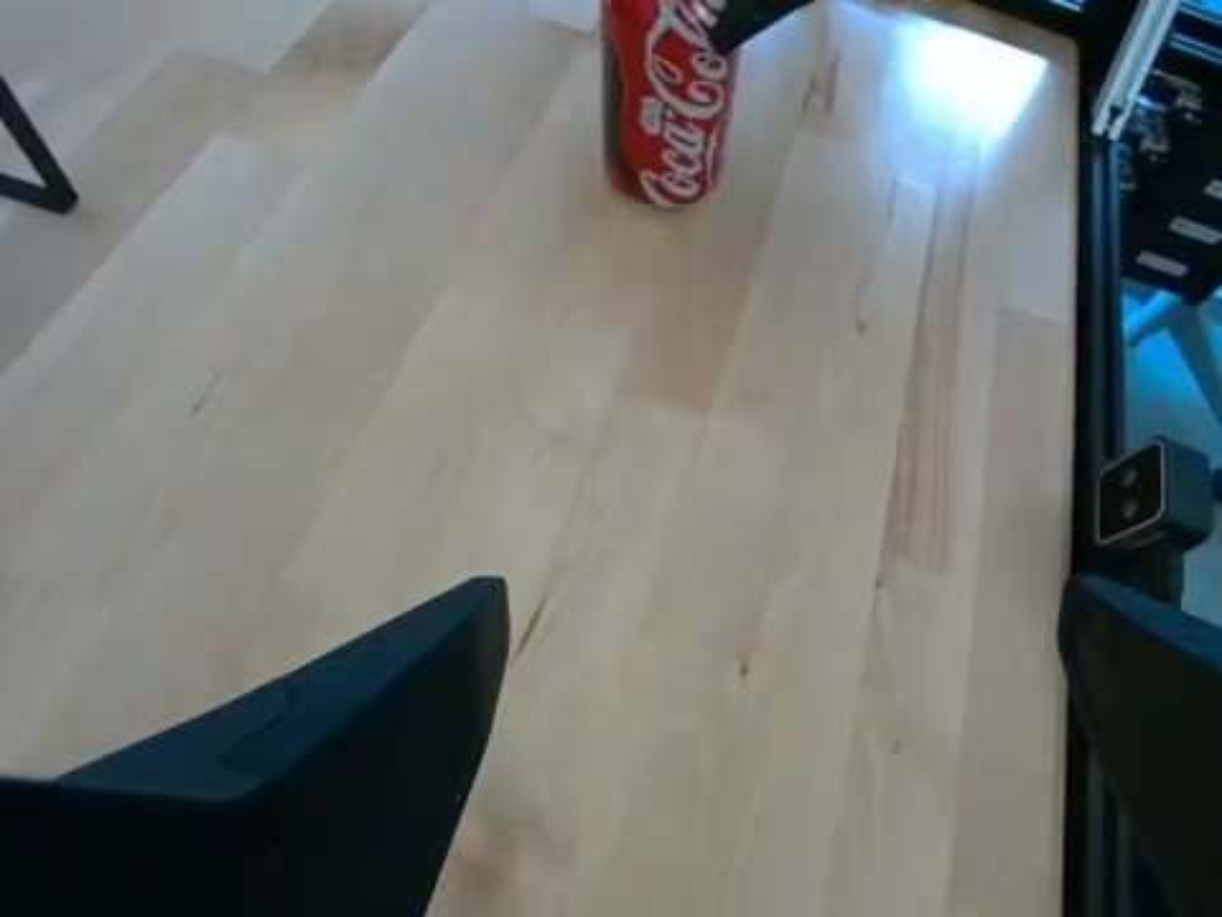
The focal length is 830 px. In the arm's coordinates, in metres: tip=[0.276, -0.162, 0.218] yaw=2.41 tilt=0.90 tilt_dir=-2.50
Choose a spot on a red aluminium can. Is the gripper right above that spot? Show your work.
Red aluminium can: at (668, 75)
Spot straight below the gripper: (577, 822)
Gap right in the image ≈ 0.007 m
Gap up in the image ≈ 0.321 m
Image right, in the arm's axes = (cos(yaw), sin(yaw)) = (cos(2.41), sin(2.41)) = (-0.744, 0.668)
Image up, in the arm's axes = (-sin(yaw), cos(yaw)) = (-0.668, -0.744)
Move = gap right * image right + gap up * image up = 0.007 * (-0.744, 0.668) + 0.321 * (-0.668, -0.744) = (-0.220, -0.234) m
New position = tip + move = (0.276, -0.162) + (-0.220, -0.234) = (0.056, -0.396) m
Length of the move = sqrt((-0.220)^2 + (-0.234)^2) = 0.321 m
Lined up (within 0.02 m)? 0.321 >= 0.02, so no
